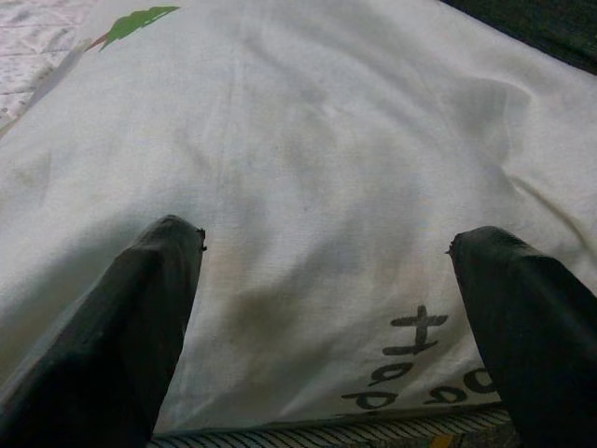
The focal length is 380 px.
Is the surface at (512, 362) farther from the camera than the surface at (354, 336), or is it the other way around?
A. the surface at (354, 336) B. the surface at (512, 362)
A
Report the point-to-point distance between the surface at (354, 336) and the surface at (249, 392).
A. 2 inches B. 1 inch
A
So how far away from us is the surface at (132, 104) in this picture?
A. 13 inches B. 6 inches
B
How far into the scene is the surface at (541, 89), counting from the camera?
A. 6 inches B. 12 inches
A
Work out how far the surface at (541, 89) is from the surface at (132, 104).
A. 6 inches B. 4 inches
A
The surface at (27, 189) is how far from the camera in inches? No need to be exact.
5 inches
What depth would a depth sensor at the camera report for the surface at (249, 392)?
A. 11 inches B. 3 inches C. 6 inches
C
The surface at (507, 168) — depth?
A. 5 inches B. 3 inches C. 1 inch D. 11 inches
A
